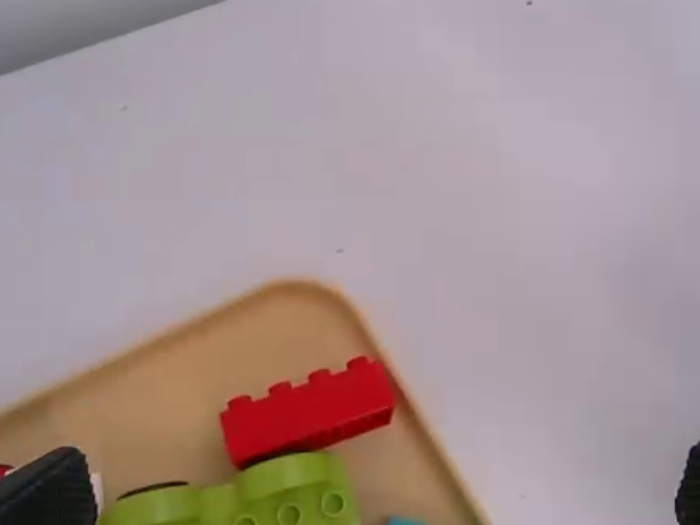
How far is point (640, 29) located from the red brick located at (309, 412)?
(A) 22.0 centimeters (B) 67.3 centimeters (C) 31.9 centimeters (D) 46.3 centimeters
(C) 31.9 centimeters
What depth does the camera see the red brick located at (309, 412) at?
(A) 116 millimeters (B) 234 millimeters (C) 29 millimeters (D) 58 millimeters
(B) 234 millimeters
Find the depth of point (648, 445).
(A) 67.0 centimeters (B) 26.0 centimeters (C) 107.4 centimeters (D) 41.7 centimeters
(B) 26.0 centimeters
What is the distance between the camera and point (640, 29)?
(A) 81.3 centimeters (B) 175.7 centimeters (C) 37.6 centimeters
(C) 37.6 centimeters
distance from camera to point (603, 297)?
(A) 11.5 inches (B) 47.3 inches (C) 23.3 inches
(A) 11.5 inches
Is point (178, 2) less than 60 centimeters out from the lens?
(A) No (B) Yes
(B) Yes
